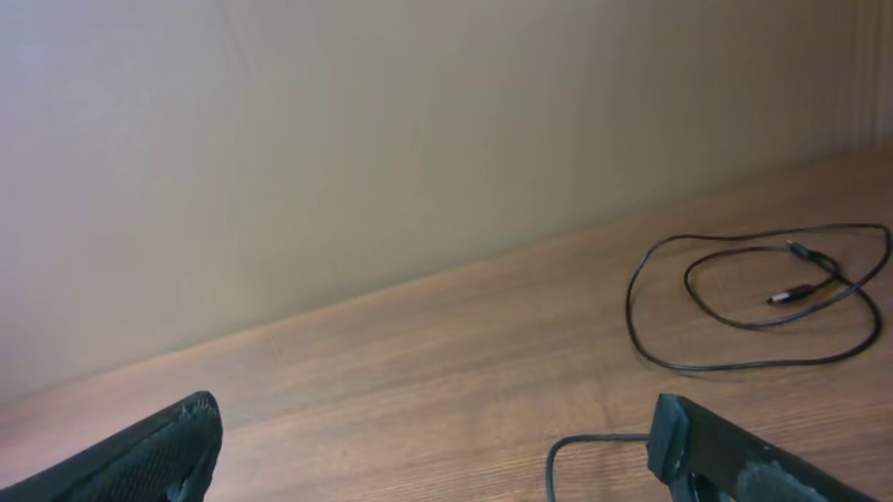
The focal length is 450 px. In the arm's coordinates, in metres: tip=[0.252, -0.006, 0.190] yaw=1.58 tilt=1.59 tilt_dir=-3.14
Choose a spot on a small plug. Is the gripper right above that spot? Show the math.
Small plug: pixel (801, 292)
Where the gripper would land: below the picture
Error right in the picture ~ 0.242 m
Error up in the picture ~ 0.256 m
Picture right, in the arm's axes = (cos(yaw), sin(yaw)) = (cos(1.58), sin(1.58)) = (-0.009, 1.000)
Picture up, in the arm's axes = (-sin(yaw), cos(yaw)) = (-1.000, -0.009)
Move = error right * picture right + error up * picture up = 0.242 * (-0.009, 1.000) + 0.256 * (-1.000, -0.009) = (-0.258, 0.240) m
New position = tip + move = (0.252, -0.006) + (-0.258, 0.240) = (-0.006, 0.234) m
Length of the move = sqrt((-0.258)**2 + 0.240**2) = 0.352 m
Lined up (within 0.02 m)? 0.352 >= 0.02, so no
